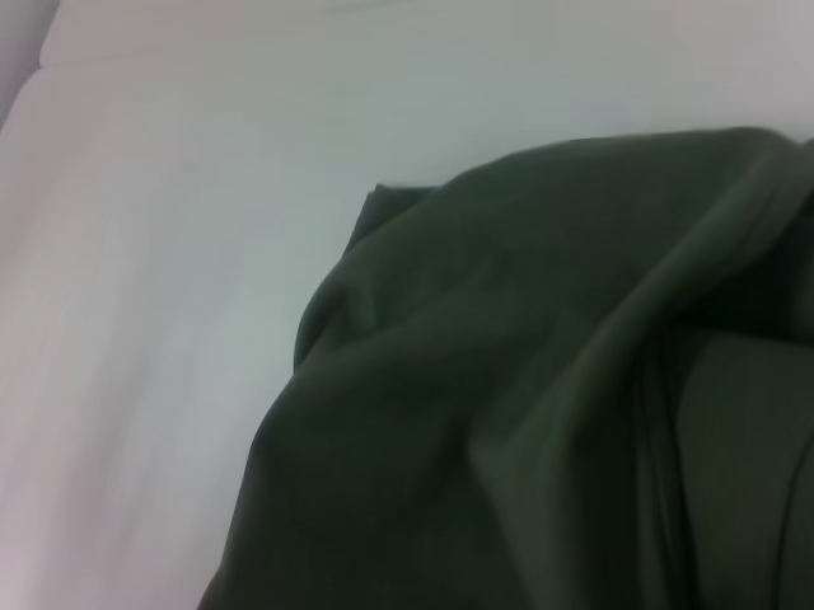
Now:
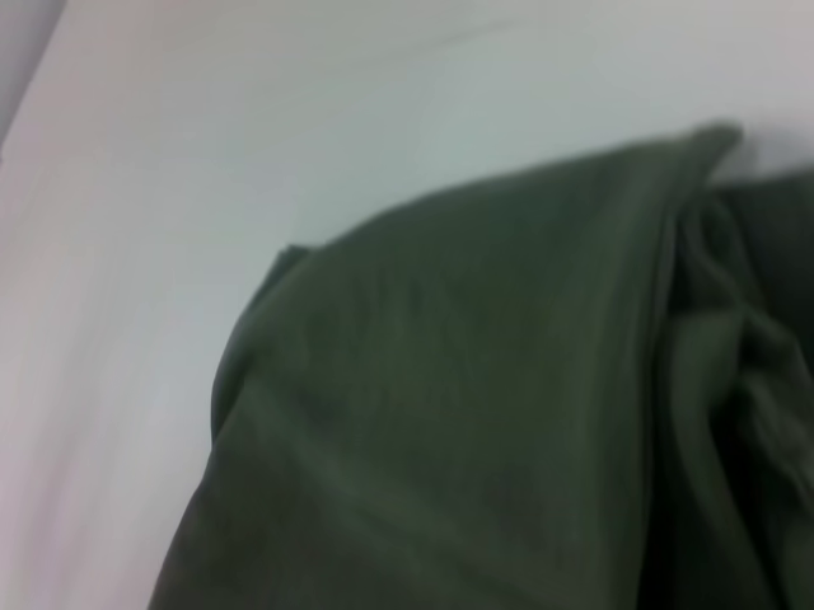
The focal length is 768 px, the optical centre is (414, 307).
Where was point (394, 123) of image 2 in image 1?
[499, 60]
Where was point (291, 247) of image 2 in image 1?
[381, 188]
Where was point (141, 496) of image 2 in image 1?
[215, 445]
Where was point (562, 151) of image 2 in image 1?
[707, 110]
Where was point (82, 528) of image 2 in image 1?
[150, 470]
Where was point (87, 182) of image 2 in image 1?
[139, 97]
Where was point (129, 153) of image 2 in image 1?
[186, 68]
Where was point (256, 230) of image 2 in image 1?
[336, 169]
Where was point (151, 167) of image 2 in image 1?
[213, 86]
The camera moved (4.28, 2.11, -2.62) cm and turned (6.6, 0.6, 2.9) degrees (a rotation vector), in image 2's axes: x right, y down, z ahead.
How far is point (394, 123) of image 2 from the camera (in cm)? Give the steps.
Same point in image 1: (499, 60)
Lens distortion: small
With the camera's turn undone = (499, 60) rotated by (-6.6, -0.6, -2.9) degrees = (478, 151)
Disparity in x = 478 − 394 = 84 px
Pixels from centre = 478 − 414 = 64 px
Depth = (focal length × move right − pixels from centre × move ahead) ÷ disparity = (768 × 4.28 − 64 × (-2.62)) ÷ 84 = (3287.04 − (-167.68)) ÷ 84 = 3454.72 ÷ 84 = 41.1 cm
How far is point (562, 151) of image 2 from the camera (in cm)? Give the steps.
Same point in image 1: (707, 110)
Lens distortion: small
With the camera's turn undone = (707, 110) rotated by (-6.6, -0.6, -2.9) degrees = (683, 189)
Disparity in x = 683 − 562 = 121 px
Pixels from centre = 683 − 414 = 269 px
Depth = (focal length × move right − pixels from centre × move ahead) ÷ disparity = (768 × 4.28 − 269 × (-2.62)) ÷ 121 = (3287.04 − (-704.78)) ÷ 121 = 3991.82 ÷ 121 = 33.0 cm
